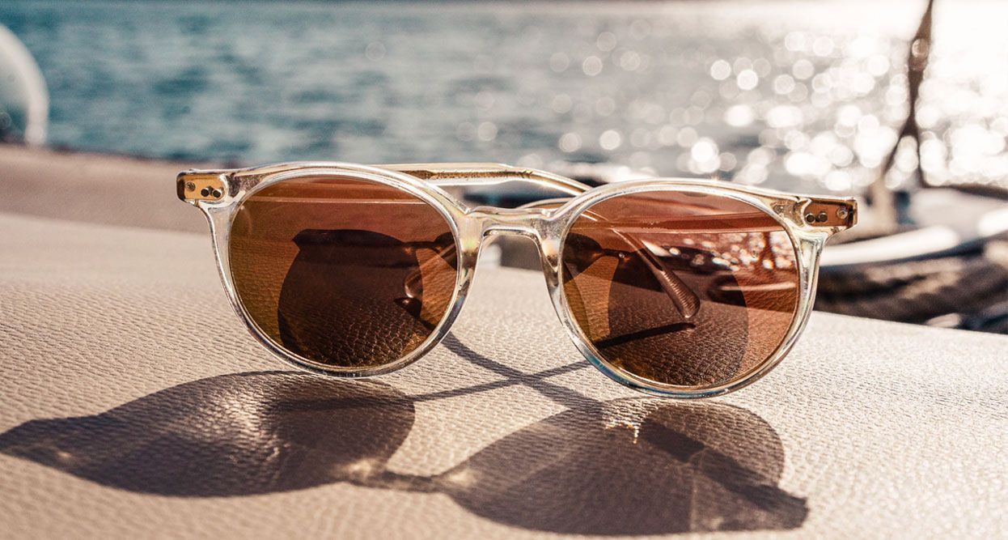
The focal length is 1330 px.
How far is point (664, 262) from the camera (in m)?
0.279
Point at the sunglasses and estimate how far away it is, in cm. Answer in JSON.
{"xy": [590, 244], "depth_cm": 28.3}
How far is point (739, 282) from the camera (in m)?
0.278
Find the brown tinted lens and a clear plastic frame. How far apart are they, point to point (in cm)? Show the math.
Brown tinted lens: at (669, 278), depth ≈ 27.9 cm
Clear plastic frame: at (524, 223), depth ≈ 28.5 cm
Difference across the image ≈ 3.2 cm
Depth difference = 28.5 - 27.9 = 0.6 cm
Distance = sqrt(difference across the image^2 + depth difference^2) = sqrt(3.2^2 + 0.6^2) = 3.3 cm
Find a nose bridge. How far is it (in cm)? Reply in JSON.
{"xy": [510, 221], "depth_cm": 28.5}
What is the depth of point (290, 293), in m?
0.283
